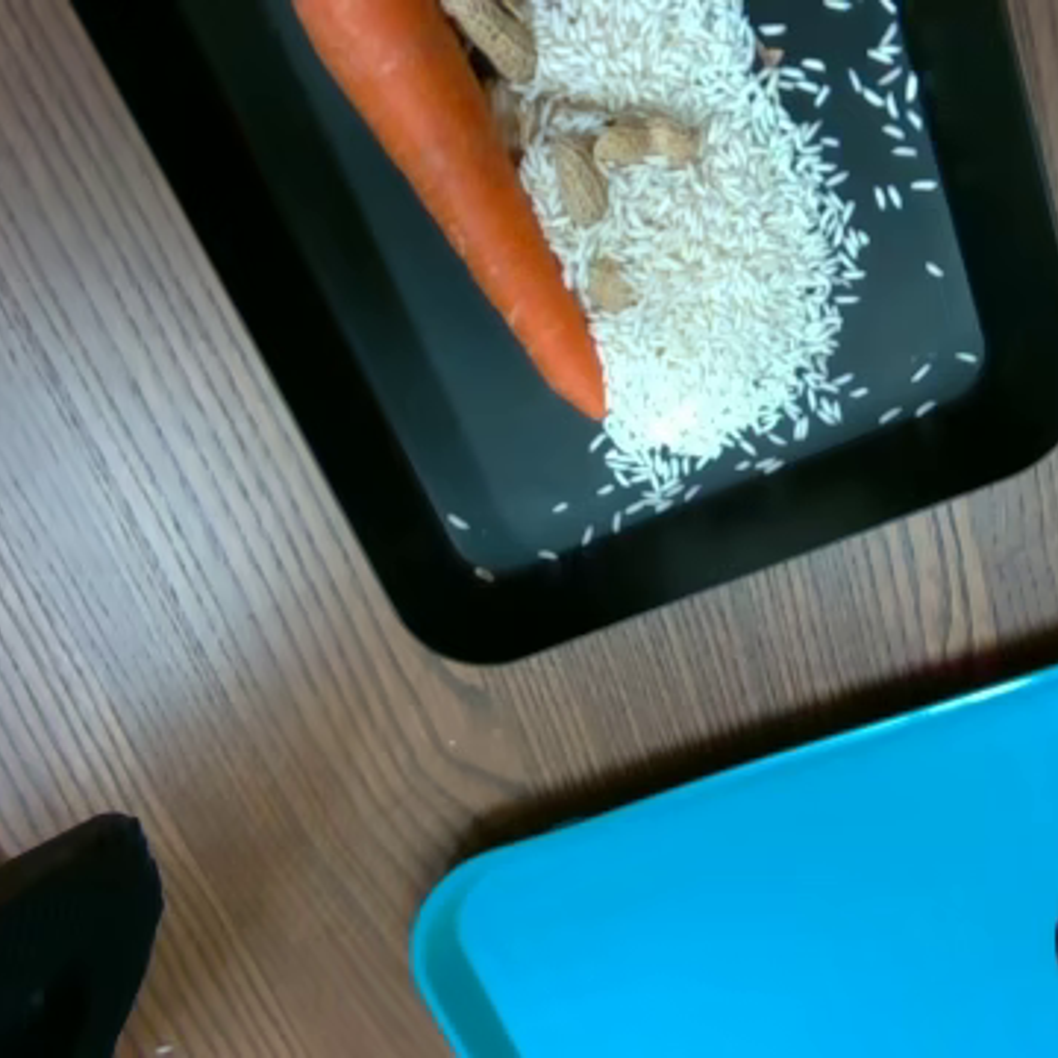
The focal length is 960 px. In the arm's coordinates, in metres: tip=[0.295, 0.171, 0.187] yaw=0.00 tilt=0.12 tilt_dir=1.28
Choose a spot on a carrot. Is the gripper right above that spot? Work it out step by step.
Carrot: pixel (389, 48)
Where the gripper would land: (588, 423)
Gap right in the picture ≈ -0.046 m
Gap up in the picture ≈ 0.094 m
Picture right, in the arm's axes = (cos(yaw), sin(yaw)) = (cos(0.00), sin(0.00)) = (1.000, 0.000)
Picture up, in the arm's axes = (-sin(yaw), cos(yaw)) = (0.000, 1.000)
Move = gap right * picture right + gap up * picture up = -0.046 * (1.000, 0.000) + 0.094 * (0.000, 1.000) = (-0.046, 0.094) m
Target = tip + move = (0.295, 0.171) + (-0.046, 0.094) = (0.249, 0.265) m
Length of the move = sqrt((-0.046)^2 + 0.094^2) = 0.105 m
Lined up (within 0.02 m)? 0.105 >= 0.02, so no
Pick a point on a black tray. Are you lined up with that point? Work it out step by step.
Black tray: pixel (421, 401)
Where the gripper would land: (588, 423)
Gap right in the picture ≈ -0.048 m
Gap up in the picture ≈ 0.006 m
Picture right, in the arm's axes = (cos(yaw), sin(yaw)) = (cos(0.00), sin(0.00)) = (1.000, 0.000)
Picture up, in the arm's axes = (-sin(yaw), cos(yaw)) = (0.000, 1.000)
Move = gap right * picture right + gap up * picture up = -0.048 * (1.000, 0.000) + 0.006 * (0.000, 1.000) = (-0.048, 0.006) m
Target = tip + move = (0.295, 0.171) + (-0.048, 0.006) = (0.247, 0.177) m
Length of the move = sqrt((-0.048)^2 + 0.006^2) = 0.048 m
Lined up (within 0.02 m)? 0.048 >= 0.02, so no
